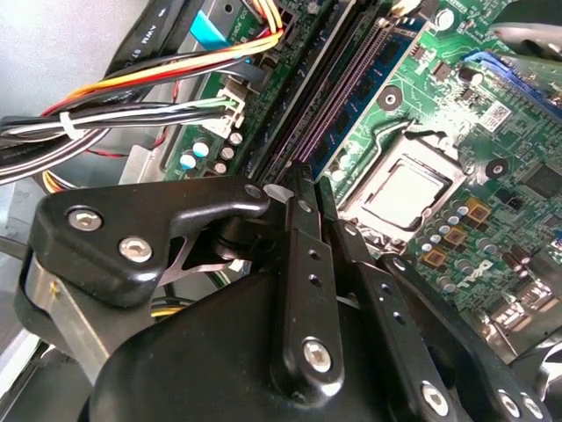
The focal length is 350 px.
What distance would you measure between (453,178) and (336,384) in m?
0.155

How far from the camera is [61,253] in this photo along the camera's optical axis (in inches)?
2.66

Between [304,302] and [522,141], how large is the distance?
0.553 ft

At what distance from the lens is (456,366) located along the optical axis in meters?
0.093

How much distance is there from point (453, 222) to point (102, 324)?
0.185m

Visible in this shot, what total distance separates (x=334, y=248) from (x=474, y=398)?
0.184 feet

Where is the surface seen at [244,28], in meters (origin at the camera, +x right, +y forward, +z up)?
(-0.015, 0.151, 0.078)

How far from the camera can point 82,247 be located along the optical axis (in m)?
0.067

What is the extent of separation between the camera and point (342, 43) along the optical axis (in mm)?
146

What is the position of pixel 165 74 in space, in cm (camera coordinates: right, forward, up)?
(-3.7, 11.2, 4.3)

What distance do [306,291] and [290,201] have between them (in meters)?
0.052

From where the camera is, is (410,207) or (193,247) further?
(410,207)

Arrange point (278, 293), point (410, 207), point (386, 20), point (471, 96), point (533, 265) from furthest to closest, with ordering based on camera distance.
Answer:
point (533, 265) → point (410, 207) → point (471, 96) → point (386, 20) → point (278, 293)

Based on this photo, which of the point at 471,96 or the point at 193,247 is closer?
the point at 193,247

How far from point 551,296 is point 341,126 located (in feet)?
0.614

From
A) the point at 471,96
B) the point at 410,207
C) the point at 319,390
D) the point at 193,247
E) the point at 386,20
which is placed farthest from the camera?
the point at 410,207

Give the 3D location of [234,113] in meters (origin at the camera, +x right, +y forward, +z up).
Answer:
(-0.020, 0.149, 0.040)

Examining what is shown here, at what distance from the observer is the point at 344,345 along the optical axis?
7.9 cm

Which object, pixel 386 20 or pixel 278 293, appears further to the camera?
pixel 386 20

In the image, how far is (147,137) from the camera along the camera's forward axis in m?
0.188

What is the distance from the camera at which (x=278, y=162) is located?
0.177 meters

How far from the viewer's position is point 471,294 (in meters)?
0.236

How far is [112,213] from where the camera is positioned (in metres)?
0.079
